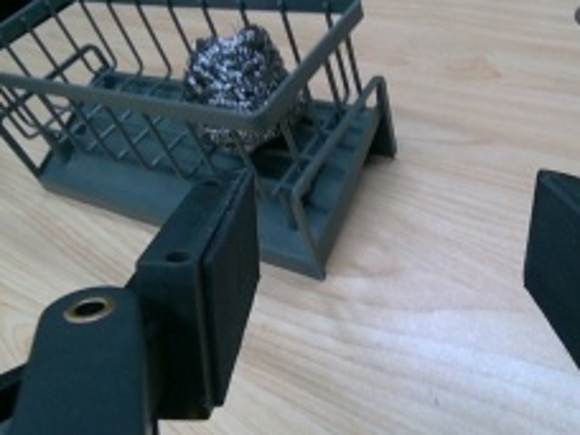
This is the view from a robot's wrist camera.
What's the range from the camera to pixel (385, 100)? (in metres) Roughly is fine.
0.29m
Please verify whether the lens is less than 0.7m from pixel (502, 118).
Yep
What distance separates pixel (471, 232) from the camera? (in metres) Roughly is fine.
0.27m
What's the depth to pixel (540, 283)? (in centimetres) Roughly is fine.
10cm
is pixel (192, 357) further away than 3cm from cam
Yep
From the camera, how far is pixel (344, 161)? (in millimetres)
284mm
